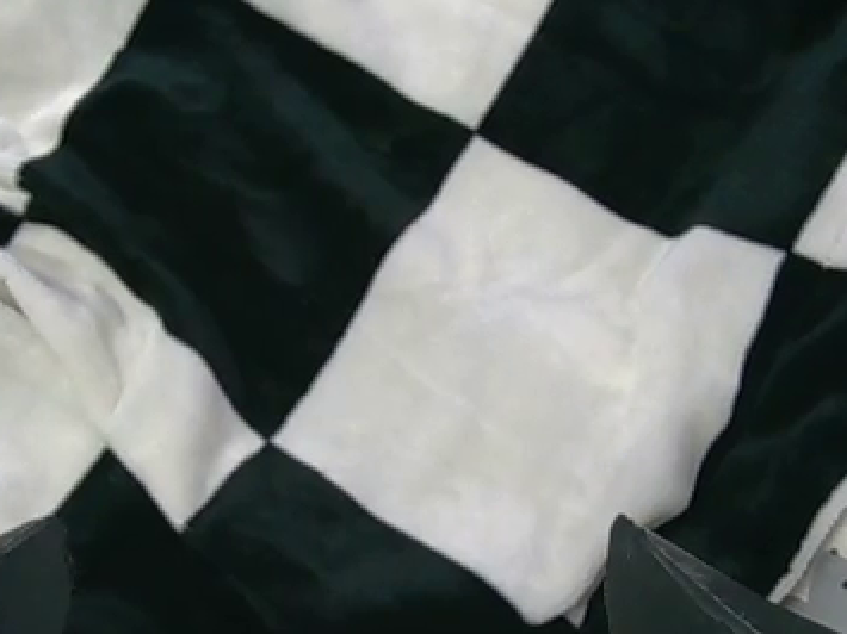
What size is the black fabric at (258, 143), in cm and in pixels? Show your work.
Actual span ≈ 12.6 cm
Endpoints: (150, 300), (322, 51)
Apparent span = √((322 - 150)² + (300 - 51)²) = 303 px
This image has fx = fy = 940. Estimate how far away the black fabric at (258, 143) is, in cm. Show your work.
Depth = focal length · actual span / apparent span = 940 · 12.6 / 303 = 39.1 cm
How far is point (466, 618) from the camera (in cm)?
31.8
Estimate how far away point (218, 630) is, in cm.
34.9
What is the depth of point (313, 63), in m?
0.387
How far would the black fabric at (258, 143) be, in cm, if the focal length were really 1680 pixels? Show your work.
Depth = focal length · actual span / apparent span = 1680 · 12.6 / 303 = 69.9 cm
